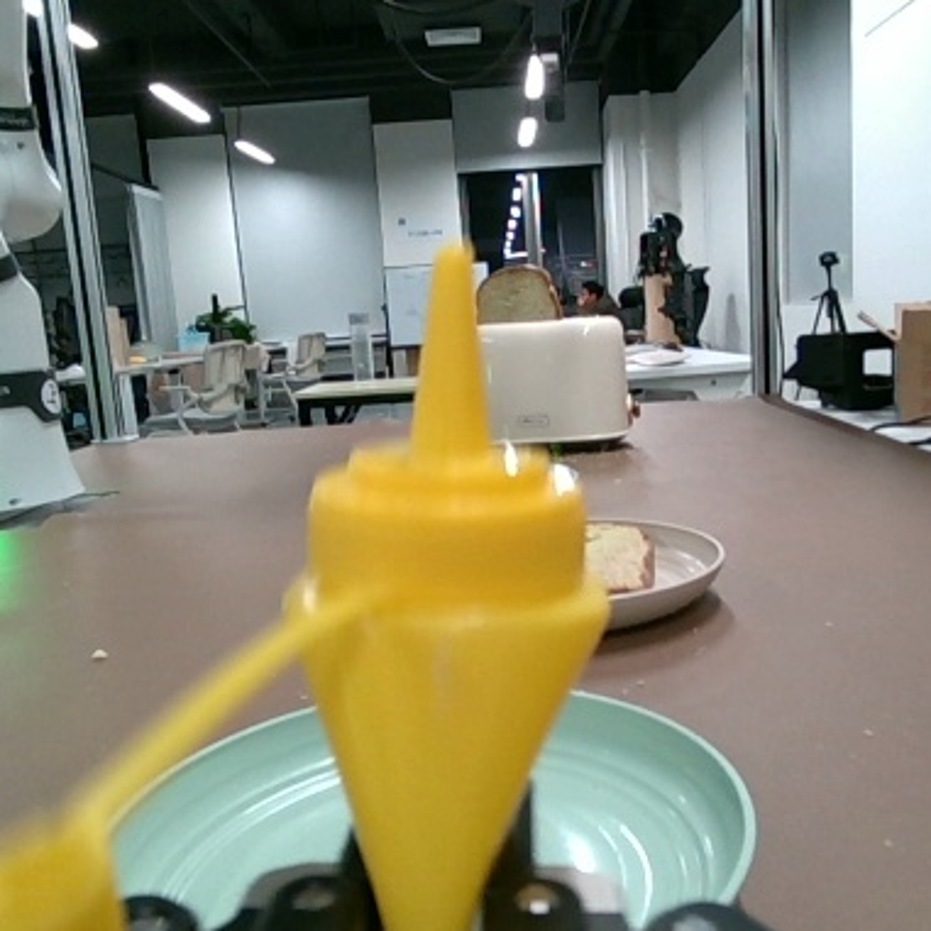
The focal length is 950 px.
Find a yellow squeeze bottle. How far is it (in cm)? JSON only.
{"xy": [453, 531], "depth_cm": 11.5}
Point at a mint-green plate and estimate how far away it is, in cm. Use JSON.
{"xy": [638, 805], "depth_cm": 31.9}
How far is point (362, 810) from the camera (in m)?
0.120
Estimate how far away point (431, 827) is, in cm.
11.8
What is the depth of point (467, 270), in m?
0.129
